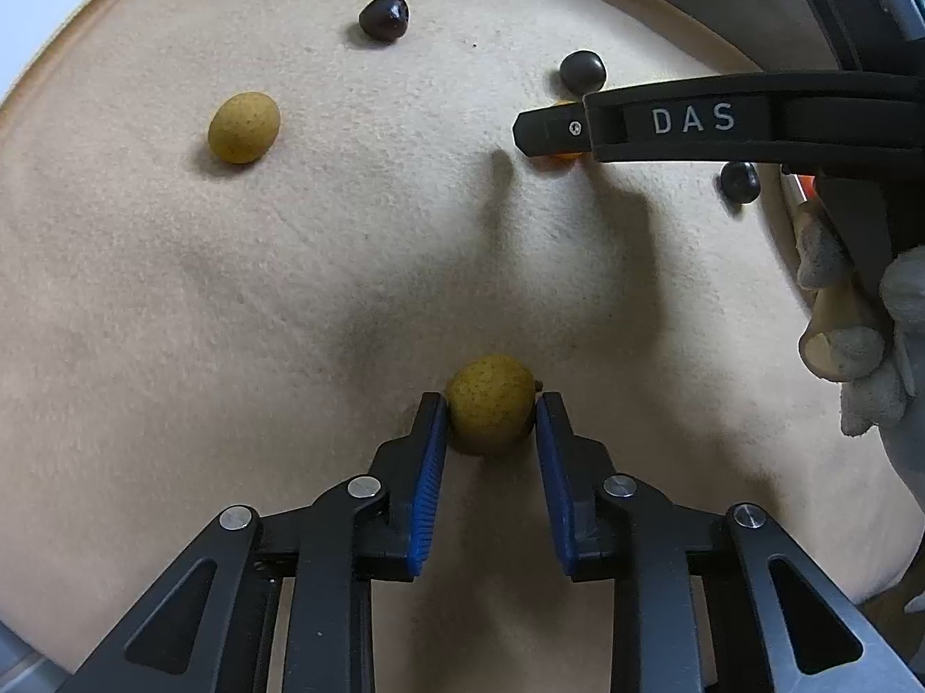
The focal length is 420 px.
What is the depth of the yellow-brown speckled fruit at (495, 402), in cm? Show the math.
True size ≈ 2.9 cm
Opposite edges: (487, 355), (504, 453)
Apparent size = √((504 − 487)² + (453 − 355)²) = 99 px
Distance from the camera = focal length × true size ÷ apparent size = 420 × 2.9 ÷ 99 = 12.3 cm
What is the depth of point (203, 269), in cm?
11.1
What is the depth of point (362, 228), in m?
0.135
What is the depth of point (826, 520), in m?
0.176
